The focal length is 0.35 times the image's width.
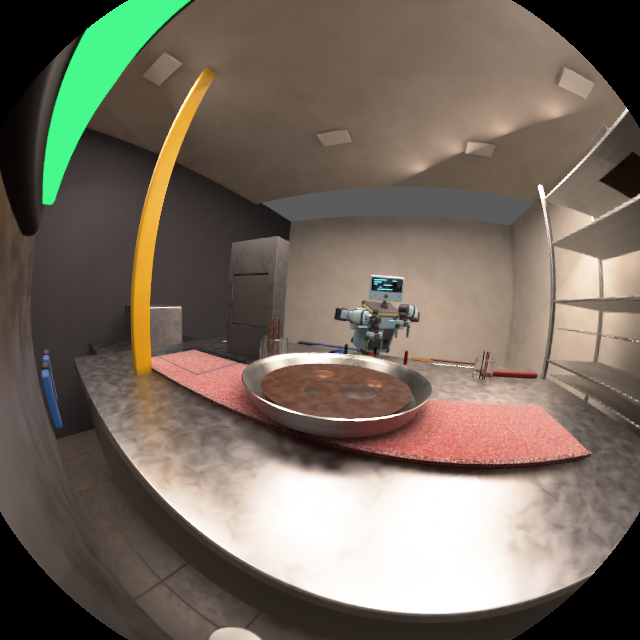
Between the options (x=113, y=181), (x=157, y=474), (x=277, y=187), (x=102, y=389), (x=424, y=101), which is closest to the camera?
(x=157, y=474)

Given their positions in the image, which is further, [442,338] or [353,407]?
[442,338]

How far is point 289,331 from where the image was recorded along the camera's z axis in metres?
4.531

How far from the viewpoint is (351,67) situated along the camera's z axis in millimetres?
791

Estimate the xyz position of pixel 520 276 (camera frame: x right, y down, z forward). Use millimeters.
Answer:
(3225, -700, 2555)

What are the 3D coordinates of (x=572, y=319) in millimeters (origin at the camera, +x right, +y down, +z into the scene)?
(2621, -5, 1261)

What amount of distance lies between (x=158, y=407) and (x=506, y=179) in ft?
11.297

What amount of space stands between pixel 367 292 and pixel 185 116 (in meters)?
3.597

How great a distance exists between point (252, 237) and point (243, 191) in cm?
79.4

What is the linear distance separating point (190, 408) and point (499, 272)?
434.1cm

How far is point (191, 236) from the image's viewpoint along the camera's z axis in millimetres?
2323

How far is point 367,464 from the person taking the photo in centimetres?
47.2

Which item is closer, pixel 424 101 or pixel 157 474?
pixel 157 474

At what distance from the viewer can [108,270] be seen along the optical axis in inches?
56.10

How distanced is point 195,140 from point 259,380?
7.812ft

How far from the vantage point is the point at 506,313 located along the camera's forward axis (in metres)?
2.917

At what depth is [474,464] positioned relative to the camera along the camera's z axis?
38.2 centimetres

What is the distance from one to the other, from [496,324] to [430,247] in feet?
5.796

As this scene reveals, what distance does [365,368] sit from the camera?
1111 millimetres

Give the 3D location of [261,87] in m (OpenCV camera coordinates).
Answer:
(-0.434, -1.724, 0.983)

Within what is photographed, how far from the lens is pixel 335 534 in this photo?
0.859 ft

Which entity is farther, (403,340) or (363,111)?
(403,340)

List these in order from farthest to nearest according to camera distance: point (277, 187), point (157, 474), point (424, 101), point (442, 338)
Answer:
point (442, 338) → point (277, 187) → point (424, 101) → point (157, 474)
